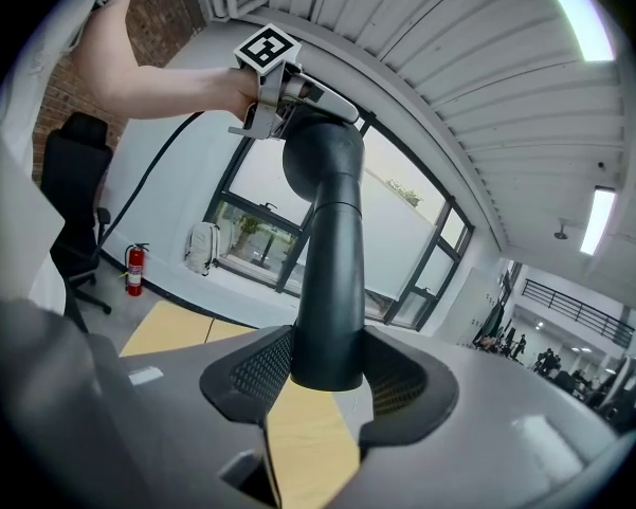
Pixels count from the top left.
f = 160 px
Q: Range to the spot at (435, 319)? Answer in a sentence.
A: From the viewpoint of this photo, the spot at (435, 319) is 222.9 cm away.
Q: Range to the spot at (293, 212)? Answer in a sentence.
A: From the viewpoint of this photo, the spot at (293, 212) is 152.4 cm away.
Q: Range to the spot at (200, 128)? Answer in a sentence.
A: From the viewpoint of this photo, the spot at (200, 128) is 87.7 cm away.
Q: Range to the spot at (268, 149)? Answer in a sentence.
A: From the viewpoint of this photo, the spot at (268, 149) is 130.2 cm away.
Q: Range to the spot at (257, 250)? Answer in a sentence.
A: From the viewpoint of this photo, the spot at (257, 250) is 158.5 cm away.
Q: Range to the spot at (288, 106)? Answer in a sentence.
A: From the viewpoint of this photo, the spot at (288, 106) is 18.2 cm away.
